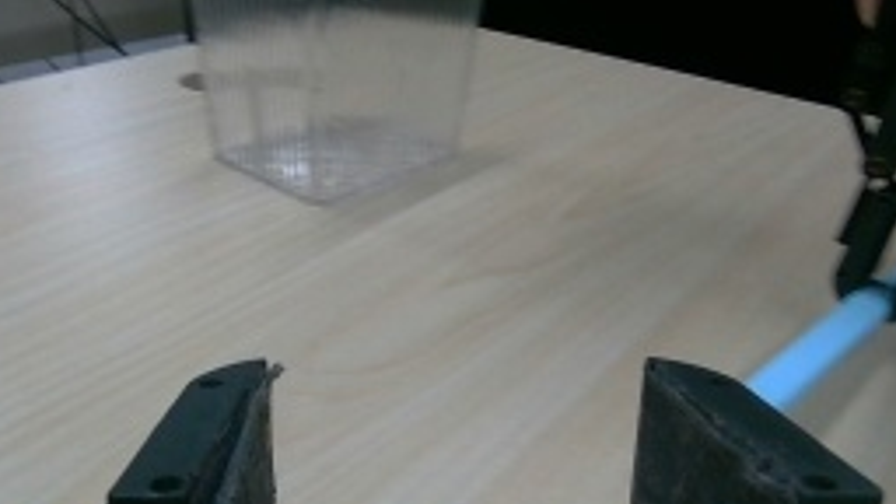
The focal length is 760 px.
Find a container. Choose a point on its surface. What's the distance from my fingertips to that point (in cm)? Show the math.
Where the fingertips would meet: pixel (460, 411), depth: about 11.4 cm
Container: pixel (330, 19), depth: about 28.7 cm
Forward = object depth - fingertip depth = 28.7 - 11.4 = 17.3 cm
Right of the fingertips: about -3.4 cm
Down from the fingertips: about -13.7 cm
Total distance = sqrt(forward^2 + right^2 + down^2) = sqrt(17.3^2 + (-3.4)^2 + (-13.7)^2) = 22.3 cm
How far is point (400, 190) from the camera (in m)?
0.35
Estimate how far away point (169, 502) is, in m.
0.07
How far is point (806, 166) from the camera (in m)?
0.41
